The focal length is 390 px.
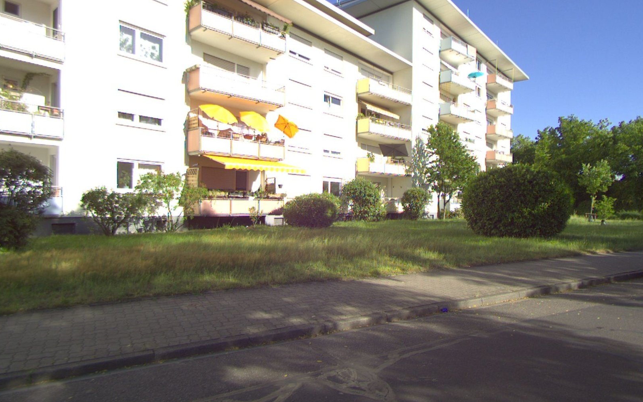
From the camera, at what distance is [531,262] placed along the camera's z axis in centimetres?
963

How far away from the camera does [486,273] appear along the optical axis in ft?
26.6

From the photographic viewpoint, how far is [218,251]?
8033 mm

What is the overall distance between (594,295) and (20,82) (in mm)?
19049

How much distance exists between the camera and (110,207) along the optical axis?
13396 mm

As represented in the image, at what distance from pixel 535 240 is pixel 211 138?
1377 cm

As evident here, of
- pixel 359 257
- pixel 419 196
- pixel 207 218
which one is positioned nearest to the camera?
pixel 359 257

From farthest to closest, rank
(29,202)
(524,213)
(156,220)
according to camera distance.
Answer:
1. (156,220)
2. (524,213)
3. (29,202)

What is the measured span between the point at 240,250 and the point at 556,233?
12.2 metres

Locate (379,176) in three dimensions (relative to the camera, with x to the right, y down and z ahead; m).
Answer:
(4.75, -1.93, 32.27)

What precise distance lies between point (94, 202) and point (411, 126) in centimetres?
2464

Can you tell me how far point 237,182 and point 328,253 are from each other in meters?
13.7

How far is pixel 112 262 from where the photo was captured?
6797 millimetres

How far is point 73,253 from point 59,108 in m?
9.81

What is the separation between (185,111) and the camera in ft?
60.8

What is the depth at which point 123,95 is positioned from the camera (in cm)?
1646

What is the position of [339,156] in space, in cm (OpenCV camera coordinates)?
(126, -296, 2756)

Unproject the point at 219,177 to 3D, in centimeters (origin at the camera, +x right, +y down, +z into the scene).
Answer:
(-535, -116, 2061)

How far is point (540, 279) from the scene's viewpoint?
775cm

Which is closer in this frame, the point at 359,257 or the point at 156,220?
the point at 359,257

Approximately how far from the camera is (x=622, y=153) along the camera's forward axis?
44.9m

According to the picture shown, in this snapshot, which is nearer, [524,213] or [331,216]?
[524,213]

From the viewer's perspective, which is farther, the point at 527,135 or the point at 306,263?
the point at 527,135
